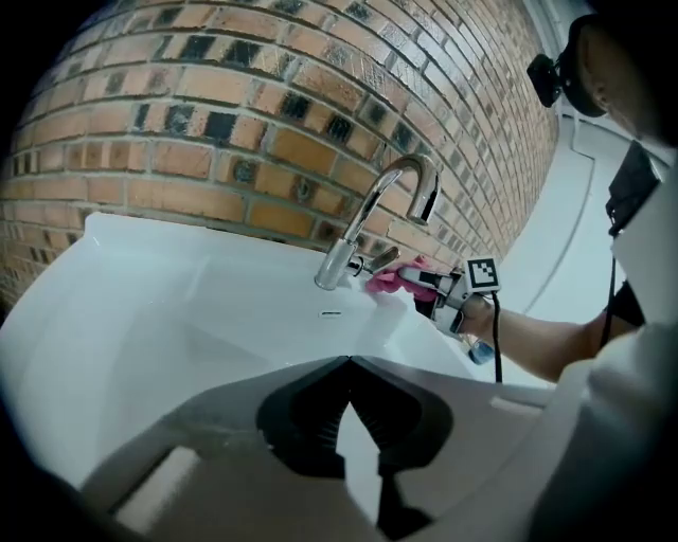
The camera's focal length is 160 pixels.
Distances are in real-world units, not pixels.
<question>How far is the point at column 459, row 170 located from the point at column 474, row 233?</question>
<answer>approximately 310 millimeters</answer>
<question>Which one is more distant from the lens: the point at column 474, row 233 or the point at column 265, row 157?</question>
<answer>the point at column 474, row 233</answer>
<question>Pick the farther one: the point at column 462, row 158 or the point at column 473, row 220.</question>
<answer>the point at column 473, row 220</answer>
<question>Can you tell how far the point at column 352, row 144 is from the camera?</question>
<answer>approximately 234 millimeters</answer>
<question>What's the z-distance of the point at column 459, row 170 from the camera?</question>
<answer>approximately 331 millimeters</answer>
<question>What's the range from the camera to the point at column 326, row 222?</question>
<answer>approximately 313 millimeters</answer>
<question>Now find how far the point at column 326, row 222 is from the point at column 462, row 158.</question>
<answer>approximately 406 millimeters</answer>
<question>How much is the distance from the point at column 265, row 157 to the point at column 473, row 220?</question>
<answer>approximately 660 millimeters</answer>
